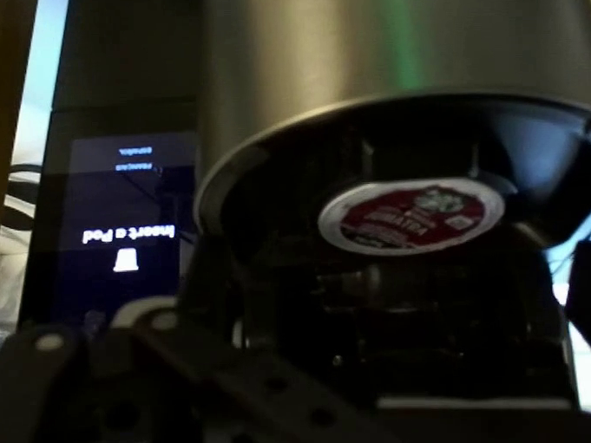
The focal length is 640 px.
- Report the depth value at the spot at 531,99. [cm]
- 13.4 cm
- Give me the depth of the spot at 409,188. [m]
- 0.163 m
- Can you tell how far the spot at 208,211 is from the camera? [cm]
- 17.2 cm
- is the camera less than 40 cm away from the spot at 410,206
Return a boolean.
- True
